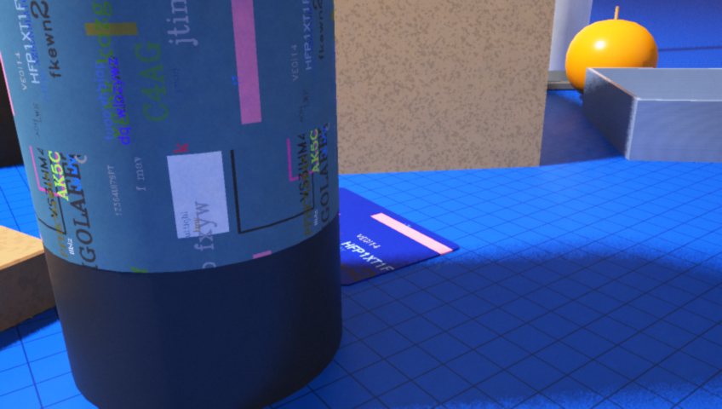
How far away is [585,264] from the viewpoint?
0.697ft

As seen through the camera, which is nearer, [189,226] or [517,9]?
[189,226]

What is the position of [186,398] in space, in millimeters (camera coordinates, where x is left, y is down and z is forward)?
(40, 45, 136)

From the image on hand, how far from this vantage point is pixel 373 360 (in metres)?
0.161

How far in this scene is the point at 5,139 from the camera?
0.331 meters

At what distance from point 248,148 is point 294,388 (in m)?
0.064

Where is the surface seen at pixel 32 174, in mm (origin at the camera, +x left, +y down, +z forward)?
(71, -7, 128)

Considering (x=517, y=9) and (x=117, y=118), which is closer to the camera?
(x=117, y=118)

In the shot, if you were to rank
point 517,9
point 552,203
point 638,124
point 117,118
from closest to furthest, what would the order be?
point 117,118 → point 552,203 → point 517,9 → point 638,124

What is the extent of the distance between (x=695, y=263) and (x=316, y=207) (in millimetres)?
151

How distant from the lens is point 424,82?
300 mm

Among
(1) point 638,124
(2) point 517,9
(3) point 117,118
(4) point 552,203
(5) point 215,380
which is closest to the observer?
(3) point 117,118

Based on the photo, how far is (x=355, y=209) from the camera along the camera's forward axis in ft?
0.866

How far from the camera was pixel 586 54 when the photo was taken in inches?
18.12

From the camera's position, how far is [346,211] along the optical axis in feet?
0.857

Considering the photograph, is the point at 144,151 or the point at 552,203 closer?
the point at 144,151

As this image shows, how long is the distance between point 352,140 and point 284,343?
18.0 centimetres

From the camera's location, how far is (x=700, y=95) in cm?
42.9

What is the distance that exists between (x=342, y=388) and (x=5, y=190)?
0.234 meters

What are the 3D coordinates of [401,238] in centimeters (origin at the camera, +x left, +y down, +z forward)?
(-1.6, 1.3, 23.4)

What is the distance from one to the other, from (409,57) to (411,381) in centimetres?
18.7

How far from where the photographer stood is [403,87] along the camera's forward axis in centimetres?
30.0

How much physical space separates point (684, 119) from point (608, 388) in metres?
0.225
